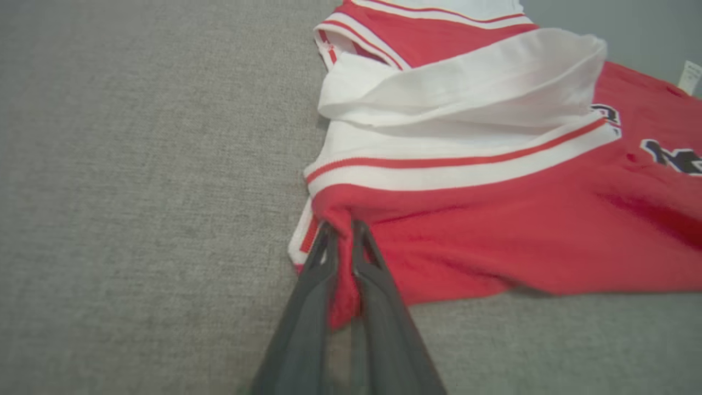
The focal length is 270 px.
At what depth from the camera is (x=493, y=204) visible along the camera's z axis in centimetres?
11.6

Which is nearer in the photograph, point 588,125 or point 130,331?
point 130,331

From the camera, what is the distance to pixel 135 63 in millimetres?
133

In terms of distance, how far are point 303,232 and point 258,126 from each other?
0.058 metres

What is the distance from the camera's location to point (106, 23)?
0.492ft

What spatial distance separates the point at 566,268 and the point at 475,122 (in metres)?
0.075

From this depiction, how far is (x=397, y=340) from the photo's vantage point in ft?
0.198

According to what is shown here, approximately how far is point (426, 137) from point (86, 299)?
0.142 meters

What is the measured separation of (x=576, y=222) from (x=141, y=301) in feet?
0.569

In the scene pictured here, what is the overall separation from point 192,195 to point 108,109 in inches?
2.51

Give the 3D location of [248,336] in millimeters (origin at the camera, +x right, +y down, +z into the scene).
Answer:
(-32, 39, 83)

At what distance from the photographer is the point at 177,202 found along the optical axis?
0.099 m

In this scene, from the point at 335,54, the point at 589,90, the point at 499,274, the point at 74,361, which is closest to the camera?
the point at 74,361

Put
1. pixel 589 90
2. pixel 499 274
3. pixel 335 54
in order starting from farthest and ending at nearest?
pixel 335 54
pixel 589 90
pixel 499 274

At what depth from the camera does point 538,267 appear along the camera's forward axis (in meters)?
0.108

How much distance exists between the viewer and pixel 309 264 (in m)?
0.081

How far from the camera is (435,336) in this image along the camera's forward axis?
0.093 m

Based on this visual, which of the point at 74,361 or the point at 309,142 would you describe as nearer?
the point at 74,361

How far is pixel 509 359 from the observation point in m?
0.094

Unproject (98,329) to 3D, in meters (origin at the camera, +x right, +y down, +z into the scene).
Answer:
(-0.075, 0.036, 0.076)

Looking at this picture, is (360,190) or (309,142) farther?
(309,142)

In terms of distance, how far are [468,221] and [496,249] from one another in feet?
0.050

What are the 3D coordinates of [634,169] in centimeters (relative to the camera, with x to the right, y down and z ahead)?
(15.6, -2.3, 14.1)
